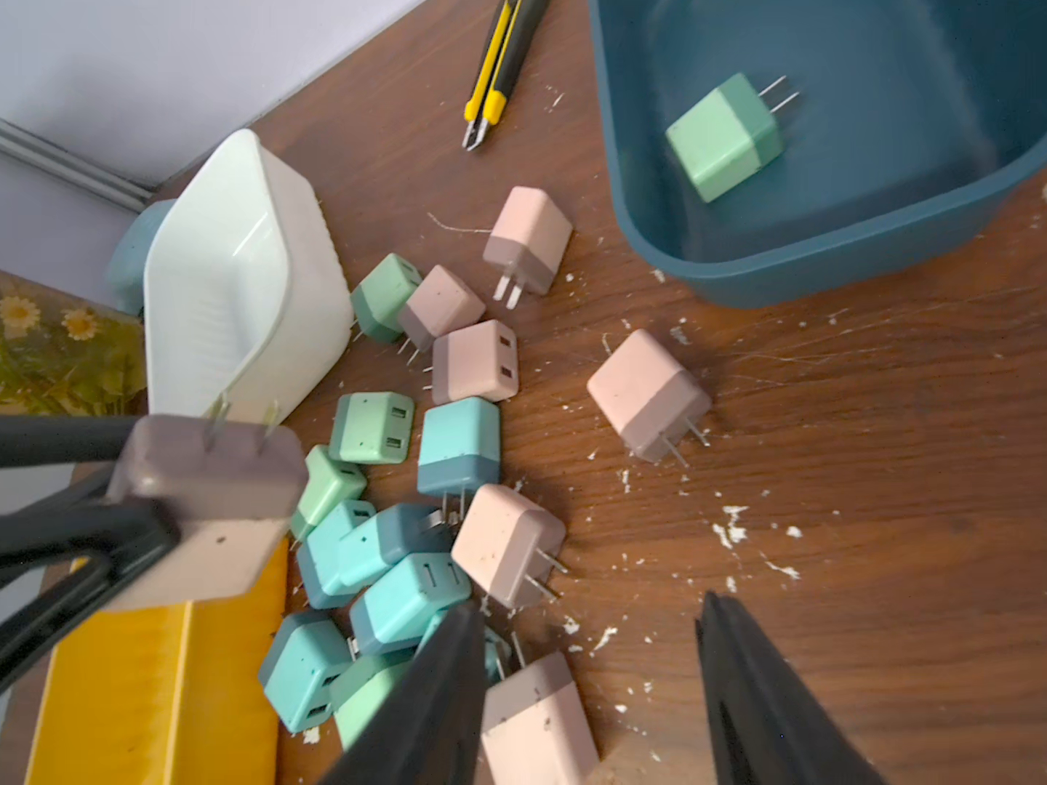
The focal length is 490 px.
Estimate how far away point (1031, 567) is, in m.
0.172
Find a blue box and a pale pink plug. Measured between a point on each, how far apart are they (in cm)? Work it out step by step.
Blue box: pixel (459, 453), depth ~ 27.6 cm
Pale pink plug: pixel (652, 401), depth ~ 22.9 cm
Gap across the image ~ 10.6 cm
Depth gap = 27.6 - 22.9 = 4.7 cm
Total distance = sqrt(gap across the image**2 + depth gap**2) = sqrt(10.6**2 + 4.7**2) = 11.6 cm
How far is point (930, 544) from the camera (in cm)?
18.7
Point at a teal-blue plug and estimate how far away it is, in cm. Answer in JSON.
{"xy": [308, 659], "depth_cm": 28.6}
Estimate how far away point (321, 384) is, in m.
0.401
